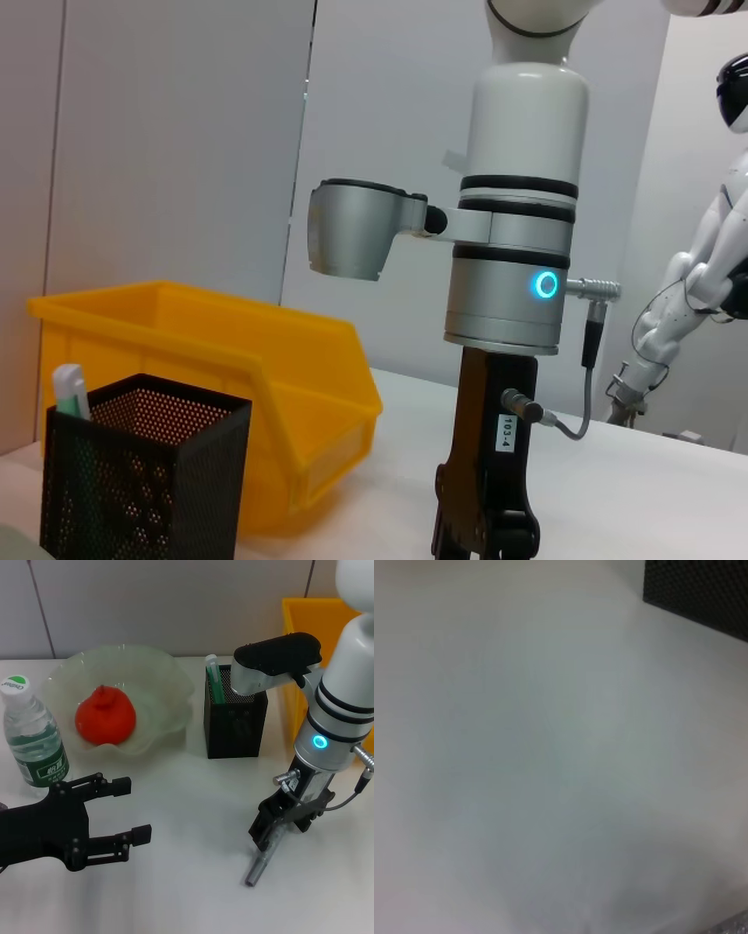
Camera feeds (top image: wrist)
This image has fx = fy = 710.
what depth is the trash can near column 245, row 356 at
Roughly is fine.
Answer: 42 cm
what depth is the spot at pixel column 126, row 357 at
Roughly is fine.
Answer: 46 cm
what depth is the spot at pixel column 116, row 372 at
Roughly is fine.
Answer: 47 cm
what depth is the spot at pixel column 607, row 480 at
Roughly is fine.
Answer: 62 cm
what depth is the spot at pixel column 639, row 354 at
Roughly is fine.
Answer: 190 cm
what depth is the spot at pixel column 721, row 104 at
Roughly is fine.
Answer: 195 cm
